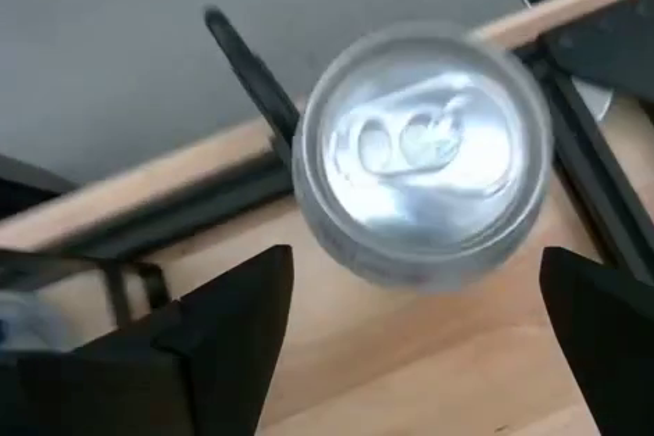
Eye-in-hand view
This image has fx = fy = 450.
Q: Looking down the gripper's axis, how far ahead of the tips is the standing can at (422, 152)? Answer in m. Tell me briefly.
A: 0.014 m forward.
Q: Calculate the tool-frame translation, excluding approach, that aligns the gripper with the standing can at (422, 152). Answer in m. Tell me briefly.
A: Go 0.001 m right and 0.024 m up.
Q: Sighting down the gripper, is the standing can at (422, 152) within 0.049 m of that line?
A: Yes
